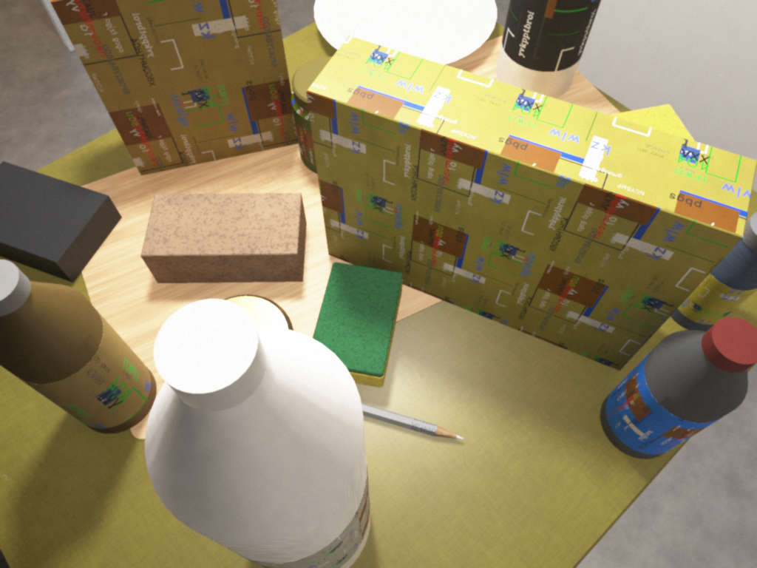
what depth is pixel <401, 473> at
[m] 0.457 m or so.
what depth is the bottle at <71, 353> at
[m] 0.366 m or so.
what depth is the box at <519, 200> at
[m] 0.383 m or so.
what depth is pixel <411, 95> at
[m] 0.385 m or so.
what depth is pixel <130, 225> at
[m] 0.575 m or so.
